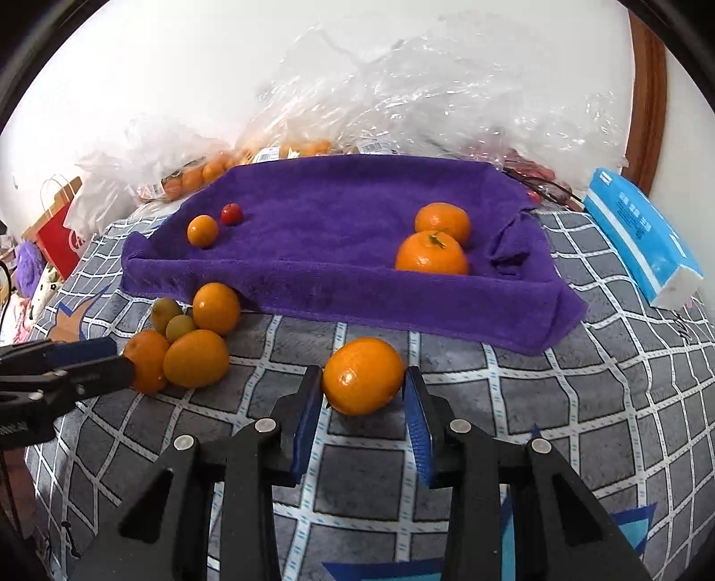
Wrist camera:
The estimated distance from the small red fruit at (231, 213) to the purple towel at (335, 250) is 12.9cm.
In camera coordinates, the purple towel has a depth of 20.7cm.
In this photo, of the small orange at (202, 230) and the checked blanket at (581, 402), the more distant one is the small orange.
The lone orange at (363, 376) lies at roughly 10.4cm from the camera.
